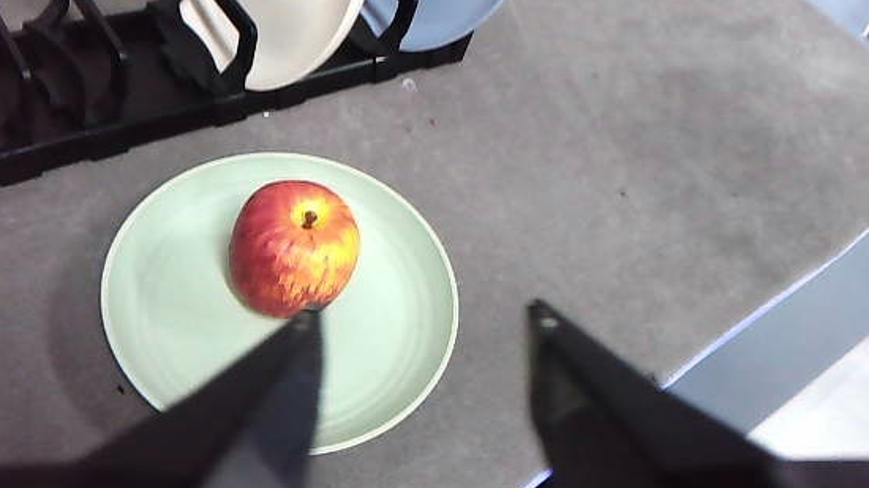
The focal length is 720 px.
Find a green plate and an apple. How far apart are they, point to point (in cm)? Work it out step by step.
Green plate: at (177, 321), depth ≈ 39.9 cm
Apple: at (296, 242), depth ≈ 38.2 cm
Offset across the image ≈ 8.2 cm
Depth offset = 39.9 - 38.2 = 1.7 cm
Total distance = √(offset across the image² + depth offset²) = √(8.2² + 1.7²) = 8.4 cm
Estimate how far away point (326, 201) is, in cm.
40.5
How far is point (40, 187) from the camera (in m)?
0.436
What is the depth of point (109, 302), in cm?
37.4
